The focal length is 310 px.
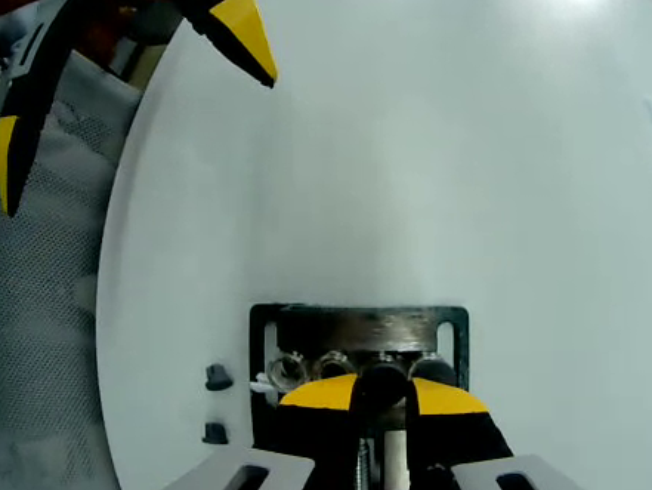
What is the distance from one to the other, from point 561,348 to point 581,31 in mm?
378

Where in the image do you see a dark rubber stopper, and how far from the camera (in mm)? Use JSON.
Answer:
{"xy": [382, 382], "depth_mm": 115}

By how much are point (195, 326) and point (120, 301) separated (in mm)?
79

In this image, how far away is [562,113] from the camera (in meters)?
0.204

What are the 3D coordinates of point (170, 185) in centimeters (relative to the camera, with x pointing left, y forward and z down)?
(12.8, 23.1, -4.5)

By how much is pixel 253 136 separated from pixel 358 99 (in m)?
0.087

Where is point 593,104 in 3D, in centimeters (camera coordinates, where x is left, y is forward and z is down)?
(-25.8, 20.2, -13.8)

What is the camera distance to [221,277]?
0.688 ft

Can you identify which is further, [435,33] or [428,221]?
[435,33]

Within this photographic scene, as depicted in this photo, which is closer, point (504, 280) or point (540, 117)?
point (504, 280)

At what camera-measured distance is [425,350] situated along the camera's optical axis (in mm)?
141

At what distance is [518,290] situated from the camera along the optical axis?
182 millimetres

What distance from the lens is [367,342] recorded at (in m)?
0.146

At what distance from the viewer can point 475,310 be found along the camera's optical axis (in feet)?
0.604

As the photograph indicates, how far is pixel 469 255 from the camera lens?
0.629 ft

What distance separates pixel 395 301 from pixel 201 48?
0.307 meters

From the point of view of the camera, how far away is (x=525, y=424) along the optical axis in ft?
0.528
